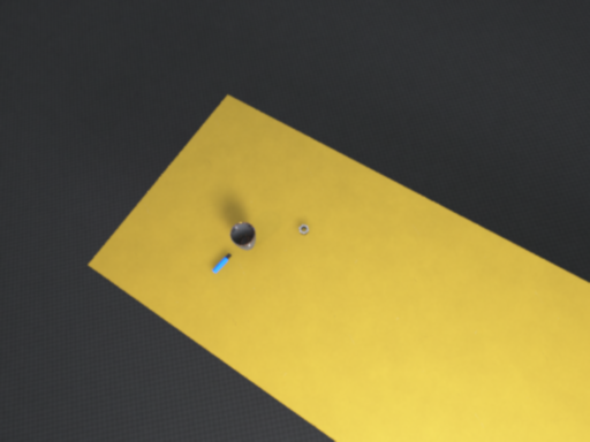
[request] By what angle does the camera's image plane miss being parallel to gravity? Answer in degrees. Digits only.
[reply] 68
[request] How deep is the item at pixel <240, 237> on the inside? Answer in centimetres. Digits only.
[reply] 5.9
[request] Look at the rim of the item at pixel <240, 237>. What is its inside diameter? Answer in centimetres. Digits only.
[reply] 5.0
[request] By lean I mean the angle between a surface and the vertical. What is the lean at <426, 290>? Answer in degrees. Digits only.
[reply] 90
